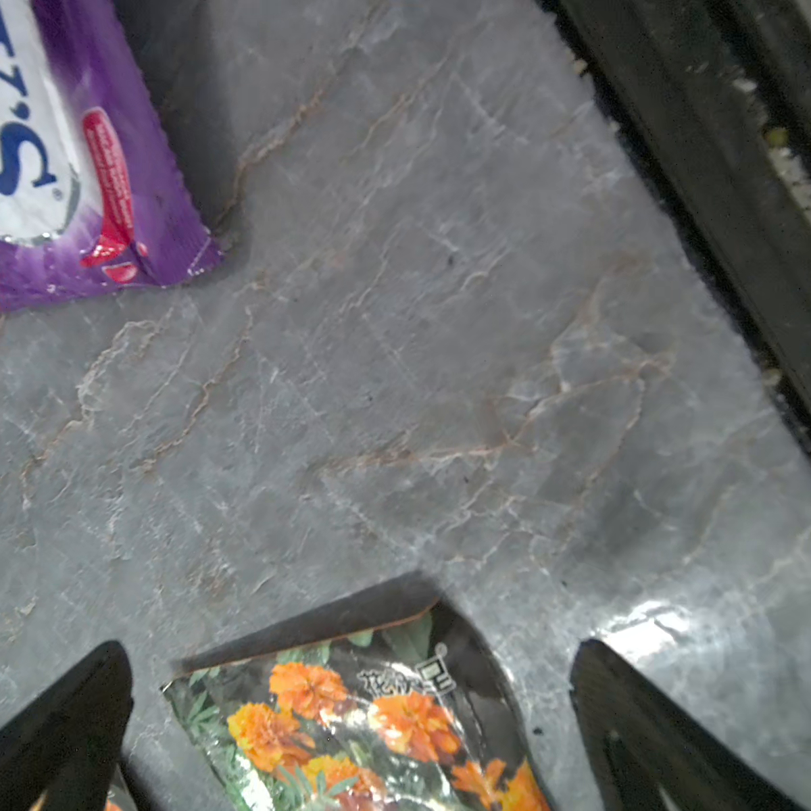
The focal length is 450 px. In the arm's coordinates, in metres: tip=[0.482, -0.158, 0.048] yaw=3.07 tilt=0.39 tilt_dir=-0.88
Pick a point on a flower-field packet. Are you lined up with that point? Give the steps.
Flower-field packet: at (370, 719)
Going straight down, the gripper lands at: (390, 577)
Error right in the picture: about -0.004 m
Error up in the picture: about -0.041 m
Picture right, in the arm's axes = (cos(yaw), sin(yaw)) = (cos(3.07), sin(3.07)) = (-0.997, 0.072)
Picture up, in the arm's axes = (-sin(yaw), cos(yaw)) = (-0.072, -0.997)
Move = error right * picture right + error up * picture up = -0.004 * (-0.997, 0.072) + (-0.041) * (-0.072, -0.997) = (0.007, 0.041) m
Goal = tip + move = (0.482, -0.158) + (0.007, 0.041) = (0.489, -0.117) m
Distance to move = sqrt(0.007^2 + 0.041^2) = 0.042 m
Lined up (within 0.02 m)? 0.042 >= 0.02, so no
